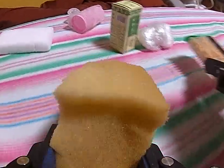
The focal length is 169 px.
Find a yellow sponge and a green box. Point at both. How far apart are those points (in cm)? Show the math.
Yellow sponge: pixel (109, 122), depth: about 8.5 cm
Green box: pixel (126, 26), depth: about 21.2 cm
Difference in the image plane: about 10.2 cm
Depth difference = 21.2 - 8.5 = 12.7 cm
Distance = sqrt(difference in the image plane^2 + depth difference^2) = sqrt(10.2^2 + 12.7^2) = 16.3 cm
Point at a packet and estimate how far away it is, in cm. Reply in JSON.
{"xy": [208, 51], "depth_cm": 17.6}
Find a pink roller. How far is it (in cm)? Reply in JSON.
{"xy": [84, 19], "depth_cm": 27.3}
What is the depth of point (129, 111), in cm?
8.1
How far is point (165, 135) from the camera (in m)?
0.14
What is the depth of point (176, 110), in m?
0.17
